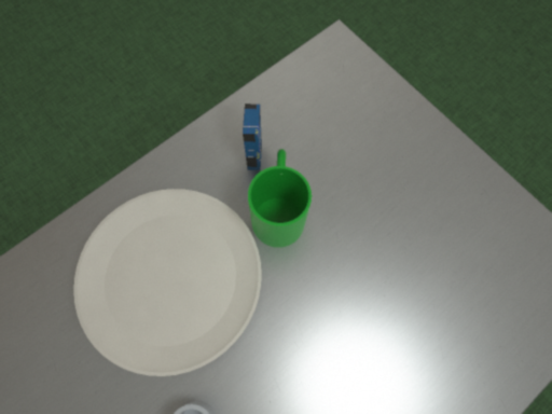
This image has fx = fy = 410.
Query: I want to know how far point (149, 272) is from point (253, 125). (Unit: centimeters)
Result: 21 centimeters
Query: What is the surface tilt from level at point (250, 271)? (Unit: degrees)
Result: 24°
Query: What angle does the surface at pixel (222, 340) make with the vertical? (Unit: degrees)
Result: 65°
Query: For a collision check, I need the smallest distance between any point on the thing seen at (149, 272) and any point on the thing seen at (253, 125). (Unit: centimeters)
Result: 6 centimeters
